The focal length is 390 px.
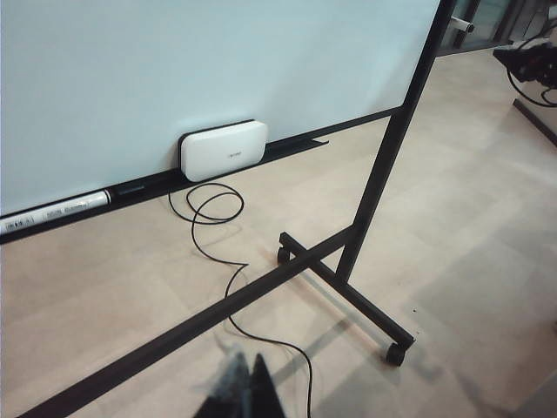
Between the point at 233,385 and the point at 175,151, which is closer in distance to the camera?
the point at 233,385

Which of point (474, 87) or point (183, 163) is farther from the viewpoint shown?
point (474, 87)

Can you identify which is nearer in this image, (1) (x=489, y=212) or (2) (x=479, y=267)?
(2) (x=479, y=267)

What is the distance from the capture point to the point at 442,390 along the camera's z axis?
1.073 m

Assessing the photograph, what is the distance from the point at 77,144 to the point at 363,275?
1138 millimetres

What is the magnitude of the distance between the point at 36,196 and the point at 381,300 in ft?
3.651

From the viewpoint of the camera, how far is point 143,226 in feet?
4.624

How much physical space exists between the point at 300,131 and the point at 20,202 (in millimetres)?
400

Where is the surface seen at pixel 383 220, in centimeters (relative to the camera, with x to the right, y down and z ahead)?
(41.3, 4.6, 167.4)

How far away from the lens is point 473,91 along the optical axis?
3.368 meters

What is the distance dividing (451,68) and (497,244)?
2720 mm

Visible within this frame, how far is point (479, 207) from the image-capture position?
187.5 centimetres

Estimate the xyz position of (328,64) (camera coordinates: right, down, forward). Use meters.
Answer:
(0.065, -0.221, 0.604)

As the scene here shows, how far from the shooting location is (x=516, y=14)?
432.1 cm

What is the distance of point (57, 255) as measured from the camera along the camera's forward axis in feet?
4.088

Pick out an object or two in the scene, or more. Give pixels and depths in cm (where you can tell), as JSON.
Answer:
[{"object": "pale beige smooth floor", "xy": [452, 226], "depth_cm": 171.1}, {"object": "thin black cable", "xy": [213, 217]}]

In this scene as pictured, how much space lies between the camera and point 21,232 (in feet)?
1.281

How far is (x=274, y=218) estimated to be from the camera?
5.136 ft
